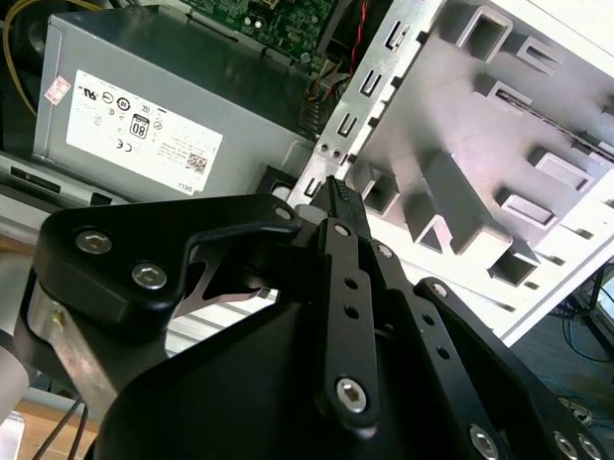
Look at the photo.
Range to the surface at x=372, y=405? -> The surface at x=372, y=405 has a depth from the camera of 0.066 metres.
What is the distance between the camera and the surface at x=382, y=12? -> The camera sees the surface at x=382, y=12 at a depth of 0.170 metres.
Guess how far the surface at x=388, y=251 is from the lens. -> The surface at x=388, y=251 lies at roughly 0.130 metres from the camera.
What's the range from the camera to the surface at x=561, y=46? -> The range from the camera to the surface at x=561, y=46 is 0.309 metres.
